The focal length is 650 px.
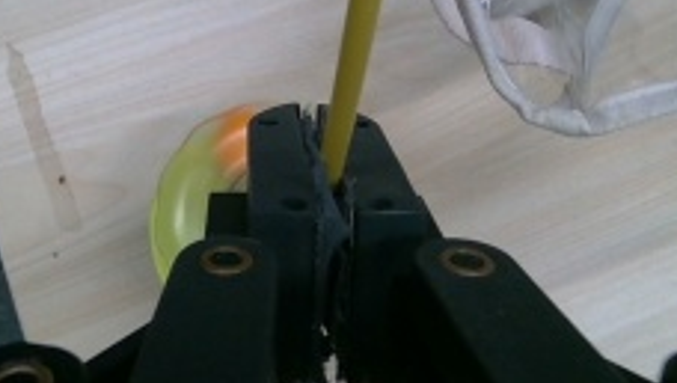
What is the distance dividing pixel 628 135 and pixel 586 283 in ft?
0.231

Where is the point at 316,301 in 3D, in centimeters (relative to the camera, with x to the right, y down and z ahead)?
(-0.3, 1.5, 9.1)

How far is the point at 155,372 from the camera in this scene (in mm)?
57

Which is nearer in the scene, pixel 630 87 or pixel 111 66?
pixel 111 66

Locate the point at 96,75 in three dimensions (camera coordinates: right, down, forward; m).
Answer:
(-0.110, -0.052, 0.278)

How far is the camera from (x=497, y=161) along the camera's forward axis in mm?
300

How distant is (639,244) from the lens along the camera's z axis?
30.5cm

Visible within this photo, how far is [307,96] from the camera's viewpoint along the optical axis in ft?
0.954

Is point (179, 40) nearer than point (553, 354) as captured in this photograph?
No

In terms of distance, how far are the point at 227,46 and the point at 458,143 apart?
114 mm

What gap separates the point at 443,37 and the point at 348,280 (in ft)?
0.769

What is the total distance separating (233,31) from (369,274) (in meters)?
0.225

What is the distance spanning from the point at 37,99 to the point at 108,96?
3.2 cm

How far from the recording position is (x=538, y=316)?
0.226ft

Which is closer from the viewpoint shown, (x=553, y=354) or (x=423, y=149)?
(x=553, y=354)

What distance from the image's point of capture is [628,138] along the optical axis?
0.310 m

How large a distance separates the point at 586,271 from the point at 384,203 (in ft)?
0.772

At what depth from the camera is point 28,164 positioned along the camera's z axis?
270 millimetres

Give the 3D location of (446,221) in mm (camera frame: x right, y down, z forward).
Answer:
(46, 12, 294)

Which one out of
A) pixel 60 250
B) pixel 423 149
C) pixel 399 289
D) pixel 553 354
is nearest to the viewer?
pixel 553 354

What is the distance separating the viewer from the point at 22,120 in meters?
0.271

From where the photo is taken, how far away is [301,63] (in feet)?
0.958

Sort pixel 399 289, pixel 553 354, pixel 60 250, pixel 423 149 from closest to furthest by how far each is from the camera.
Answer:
pixel 553 354, pixel 399 289, pixel 60 250, pixel 423 149
